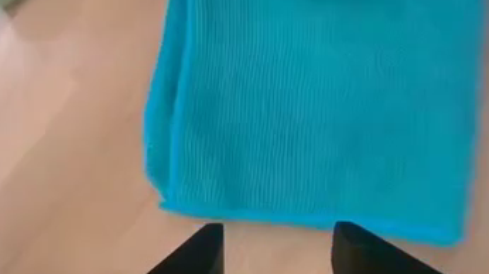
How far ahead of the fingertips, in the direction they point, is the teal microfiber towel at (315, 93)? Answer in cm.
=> 12 cm
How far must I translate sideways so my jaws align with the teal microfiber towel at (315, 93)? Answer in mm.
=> 30 mm right
